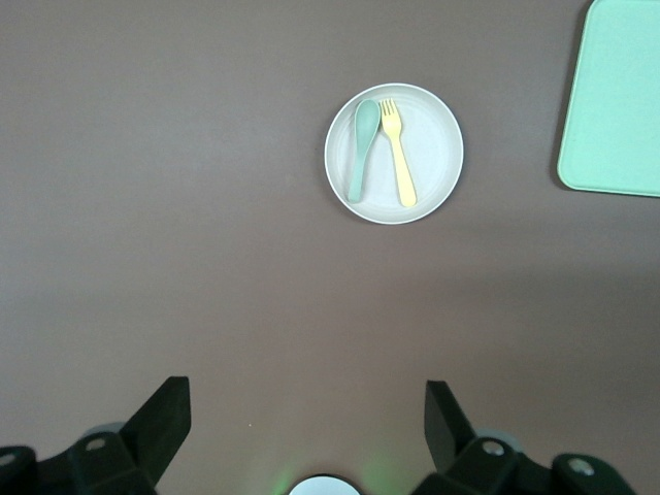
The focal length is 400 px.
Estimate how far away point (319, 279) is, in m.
0.644
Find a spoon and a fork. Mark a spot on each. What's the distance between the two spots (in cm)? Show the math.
Spoon: pixel (367, 113), depth ~ 57.5 cm
Fork: pixel (390, 119), depth ~ 57.6 cm
Gap in the image plane ~ 3.4 cm
Depth gap = 57.6 - 57.5 = 0.1 cm
Straight-line distance = sqrt(gap in the image plane**2 + depth gap**2) = sqrt(3.4**2 + 0.1**2) = 3.4 cm
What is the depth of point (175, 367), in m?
0.688
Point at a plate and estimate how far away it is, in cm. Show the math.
Pixel: (431, 139)
Edge pixels: (393, 84), (393, 224)
Apparent size = 224 - 84 = 140 px
True size ~ 20.3 cm
Depth = focal length * true size / apparent size = 400 * 20.3 / 140 = 58.0 cm
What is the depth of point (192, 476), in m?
0.726
